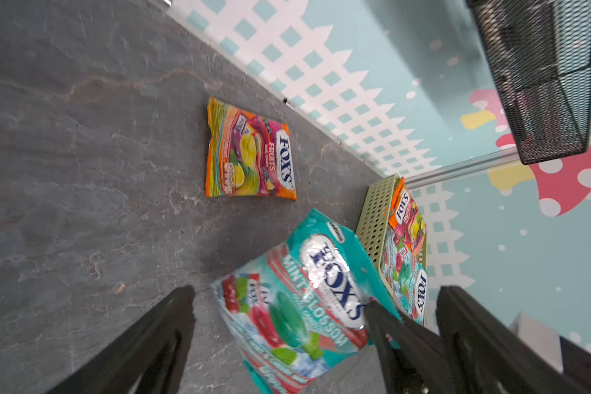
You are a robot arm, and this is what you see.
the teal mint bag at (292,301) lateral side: left
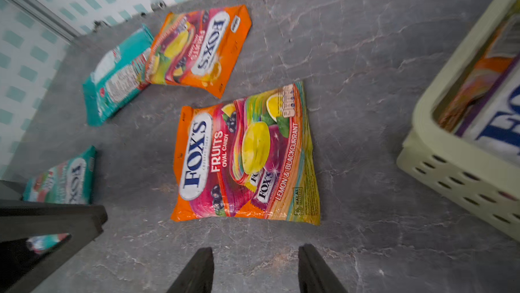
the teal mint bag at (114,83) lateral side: left
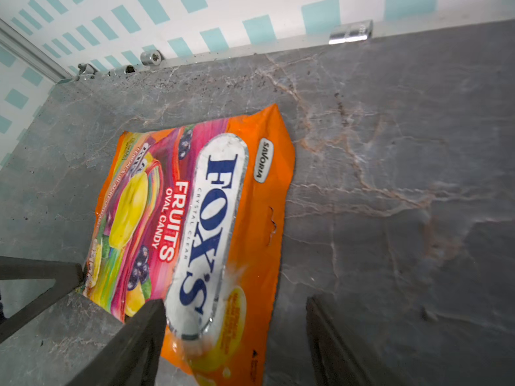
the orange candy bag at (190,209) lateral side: left
